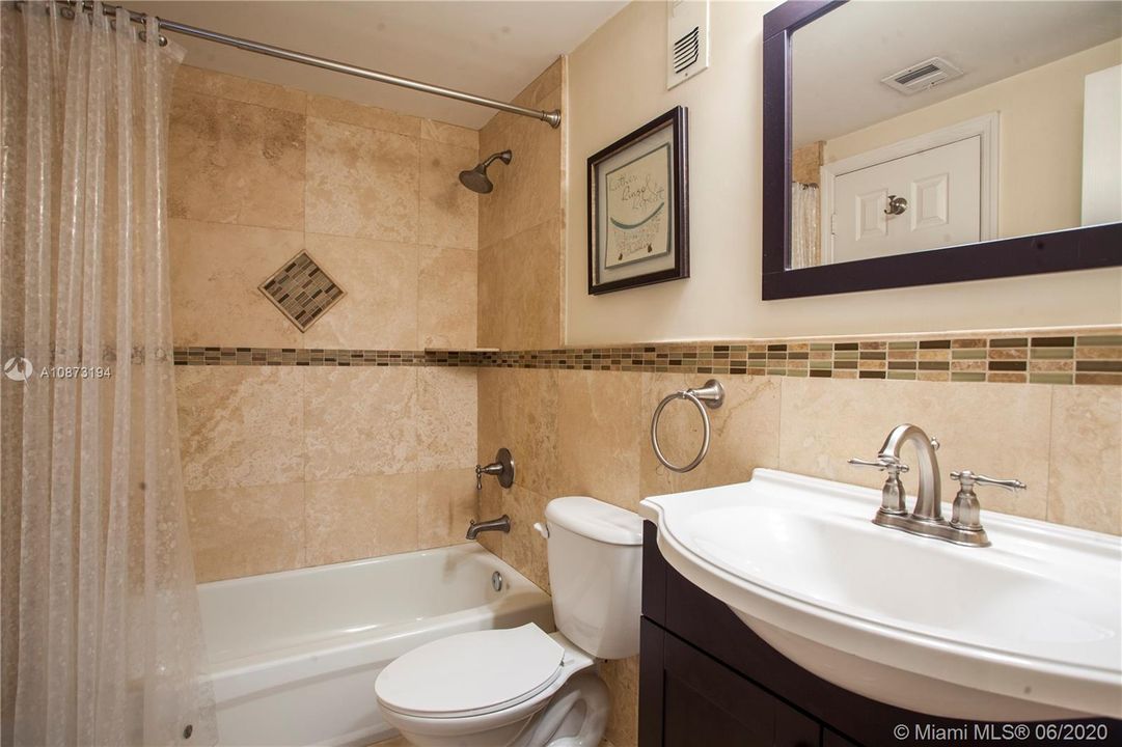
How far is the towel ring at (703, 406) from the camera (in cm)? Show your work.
Opposite edges: (711, 379), (681, 474)
True size ≈ 23.5 cm
Apparent size = √((711 − 681)² + (474 − 379)²) = 100 px
Focal length ≈ 550 px
Distance = focal length × true size / apparent size = 550 × 23.5 / 100 = 129.2 cm
